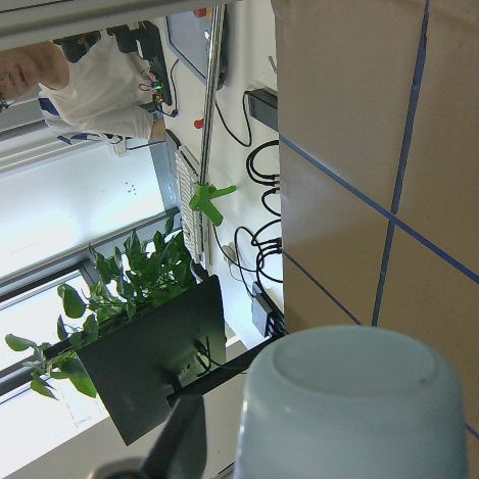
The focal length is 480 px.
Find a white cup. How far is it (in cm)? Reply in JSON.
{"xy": [346, 401], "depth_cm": 11.7}
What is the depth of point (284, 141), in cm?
70.5
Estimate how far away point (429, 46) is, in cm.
43.2
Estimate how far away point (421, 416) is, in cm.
11.6
